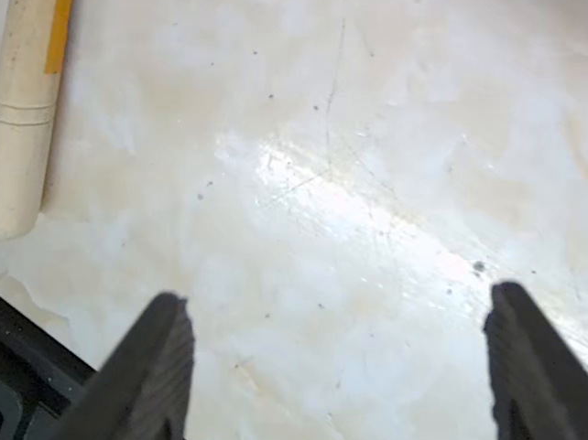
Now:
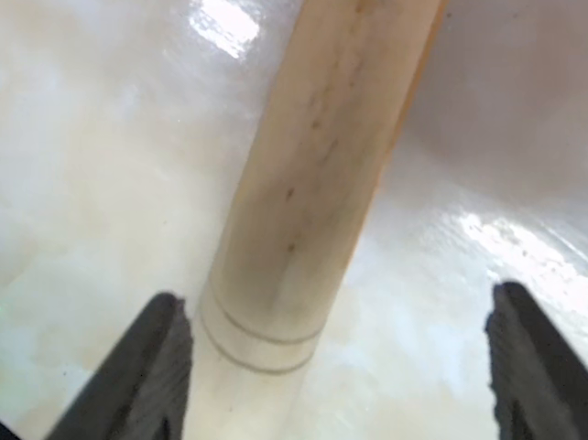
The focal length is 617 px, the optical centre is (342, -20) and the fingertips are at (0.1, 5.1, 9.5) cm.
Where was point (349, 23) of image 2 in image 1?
out of view
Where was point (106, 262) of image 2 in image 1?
out of view
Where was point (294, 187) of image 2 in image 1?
[11, 31]
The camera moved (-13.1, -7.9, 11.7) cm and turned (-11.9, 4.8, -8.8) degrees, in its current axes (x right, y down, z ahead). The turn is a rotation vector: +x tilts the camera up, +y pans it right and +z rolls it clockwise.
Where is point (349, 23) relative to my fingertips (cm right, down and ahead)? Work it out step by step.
Match in image 1: out of view, so can't triangulate
Depth ≈ 9.3 cm
Right of the camera = (x - centre x) × depth / focal length = (349 - 342) × 9.3 / 617 = 0.1 cm
Down from the camera = (y - centre y) × depth / focal length = (23 - (-20)) × 9.3 / 617 = 0.6 cm
Offset = (right, down, depth) - fingertips = (0.1, 0.6, 9.3) - (0.1, 5.1, 9.5) = (0.0, -4.5, -0.2) cm
Is that point where the fingertips would close? no
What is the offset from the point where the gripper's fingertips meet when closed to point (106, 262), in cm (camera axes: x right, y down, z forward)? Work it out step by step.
Match in image 1: out of view, so can't triangulate
Depth ≈ 13.2 cm
Right of the camera ≈ -5.0 cm
Down from the camera ≈ 5.6 cm
Offset = (right, down, depth) - fingertips = (-5.0, 5.6, 13.2) - (0.1, 5.1, 9.5) = (-5.1, 0.5, 3.7) cm
Is that point where the fingertips would close? no
